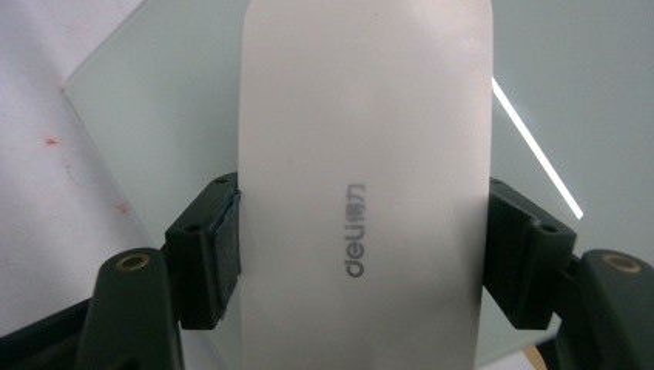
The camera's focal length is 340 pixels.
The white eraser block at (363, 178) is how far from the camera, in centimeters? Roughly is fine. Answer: 8 cm
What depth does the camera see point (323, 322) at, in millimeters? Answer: 88 mm
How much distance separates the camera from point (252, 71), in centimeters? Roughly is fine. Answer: 9 cm
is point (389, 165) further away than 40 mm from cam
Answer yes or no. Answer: yes
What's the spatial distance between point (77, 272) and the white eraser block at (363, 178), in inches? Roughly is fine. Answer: 5 in
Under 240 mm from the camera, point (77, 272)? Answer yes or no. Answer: yes
